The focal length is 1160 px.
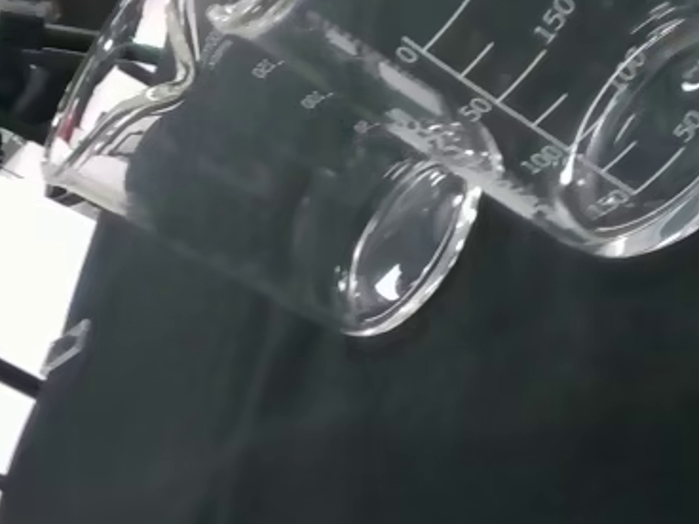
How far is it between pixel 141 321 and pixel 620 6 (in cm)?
31.6

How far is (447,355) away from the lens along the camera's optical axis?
28.1 cm

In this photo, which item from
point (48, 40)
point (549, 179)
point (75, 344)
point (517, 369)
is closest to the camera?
point (549, 179)

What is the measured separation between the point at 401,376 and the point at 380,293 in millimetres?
32

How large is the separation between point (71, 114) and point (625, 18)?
0.149 meters

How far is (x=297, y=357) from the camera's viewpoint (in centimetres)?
34.8

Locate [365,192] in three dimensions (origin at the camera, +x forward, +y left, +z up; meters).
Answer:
(0.336, -0.005, 0.020)

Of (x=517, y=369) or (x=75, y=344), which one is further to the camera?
(x=75, y=344)

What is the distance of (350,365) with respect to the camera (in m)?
0.318

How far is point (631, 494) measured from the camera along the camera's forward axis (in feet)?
0.691

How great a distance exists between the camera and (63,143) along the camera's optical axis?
281 mm

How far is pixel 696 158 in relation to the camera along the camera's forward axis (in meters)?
0.220

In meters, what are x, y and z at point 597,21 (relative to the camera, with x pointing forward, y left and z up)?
(0.207, -0.043, 0.042)

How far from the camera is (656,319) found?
22.7 cm

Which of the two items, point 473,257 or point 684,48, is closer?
point 684,48

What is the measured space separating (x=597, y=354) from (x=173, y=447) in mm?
199

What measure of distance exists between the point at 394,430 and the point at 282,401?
2.58 inches

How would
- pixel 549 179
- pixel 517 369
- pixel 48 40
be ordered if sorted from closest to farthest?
pixel 549 179, pixel 517 369, pixel 48 40

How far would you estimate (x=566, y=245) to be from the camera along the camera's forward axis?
0.262 meters

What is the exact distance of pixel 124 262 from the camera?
1.793ft

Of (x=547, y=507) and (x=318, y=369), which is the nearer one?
(x=547, y=507)

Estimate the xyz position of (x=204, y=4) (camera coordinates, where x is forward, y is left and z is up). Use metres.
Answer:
(0.270, 0.034, 0.060)

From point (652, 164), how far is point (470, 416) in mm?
73
